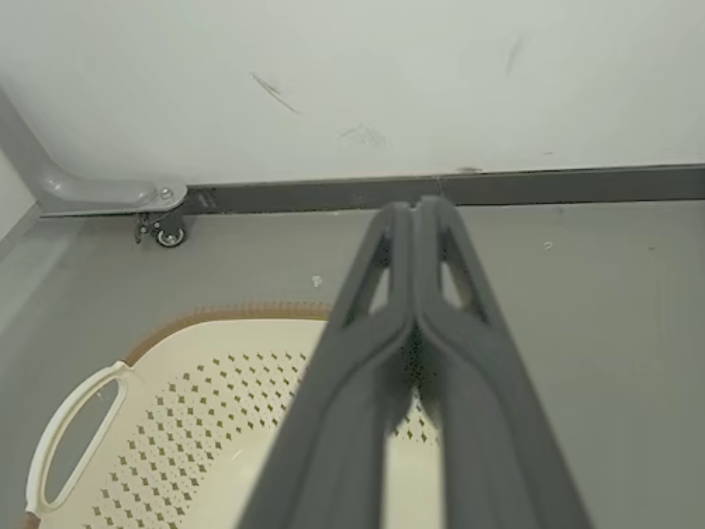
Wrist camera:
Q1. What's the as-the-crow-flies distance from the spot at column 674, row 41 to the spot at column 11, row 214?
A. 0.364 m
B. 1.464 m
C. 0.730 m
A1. C

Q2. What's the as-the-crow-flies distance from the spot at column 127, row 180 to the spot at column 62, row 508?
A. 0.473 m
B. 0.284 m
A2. A

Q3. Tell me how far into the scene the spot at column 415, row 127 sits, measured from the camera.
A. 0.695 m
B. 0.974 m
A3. A

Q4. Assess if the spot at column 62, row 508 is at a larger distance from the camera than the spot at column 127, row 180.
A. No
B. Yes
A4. A

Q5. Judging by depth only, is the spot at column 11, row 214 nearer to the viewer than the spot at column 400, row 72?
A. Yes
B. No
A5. B

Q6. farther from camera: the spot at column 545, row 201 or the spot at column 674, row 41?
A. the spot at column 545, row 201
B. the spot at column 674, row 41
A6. A

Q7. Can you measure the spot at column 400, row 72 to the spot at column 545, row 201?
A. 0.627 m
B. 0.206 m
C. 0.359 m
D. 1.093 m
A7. B

